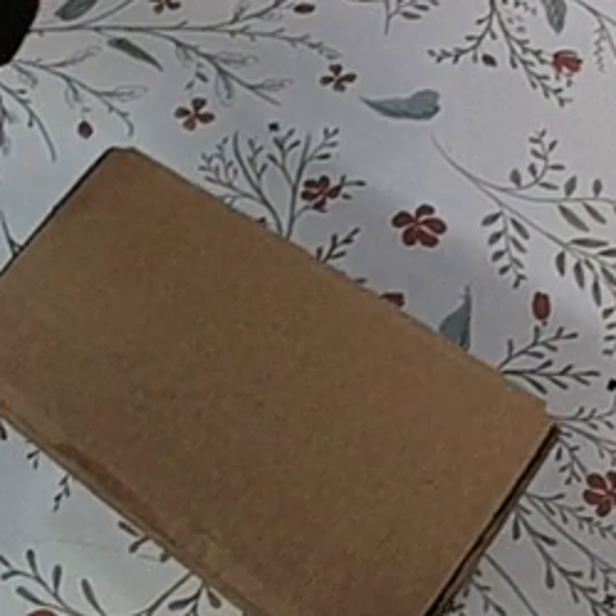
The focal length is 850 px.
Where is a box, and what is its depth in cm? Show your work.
Pixel: (280, 426)
Opposite edges: (152, 536), (345, 279)
Apparent span = sqrt((345 - 152)^2 + (536 - 279)^2) = 321 px
Actual span ≈ 6.0 cm
Depth = focal length * actual span / apparent span = 850 * 6.0 / 321 = 15.9 cm
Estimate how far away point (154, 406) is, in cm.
15.6
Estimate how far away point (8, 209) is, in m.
0.30
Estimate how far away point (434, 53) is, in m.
0.29
